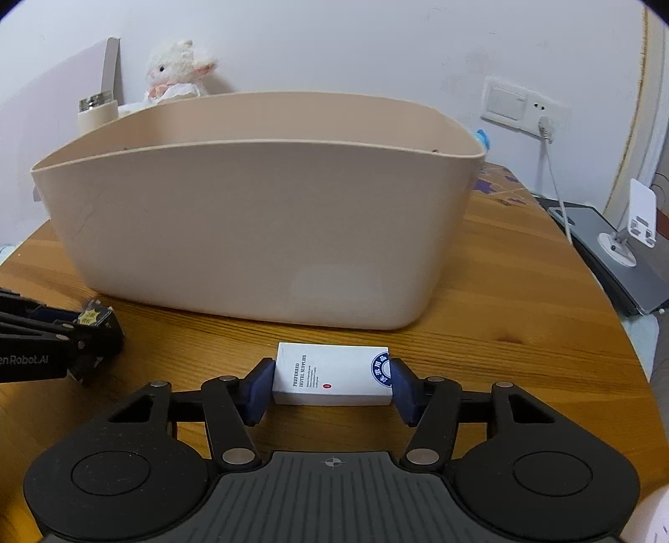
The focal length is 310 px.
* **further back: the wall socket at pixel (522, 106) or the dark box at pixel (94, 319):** the wall socket
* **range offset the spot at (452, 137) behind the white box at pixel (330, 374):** 48 millimetres
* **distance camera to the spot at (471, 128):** 498 millimetres
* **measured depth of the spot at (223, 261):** 150 millimetres
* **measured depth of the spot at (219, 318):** 195 millimetres
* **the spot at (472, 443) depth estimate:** 133 millimetres
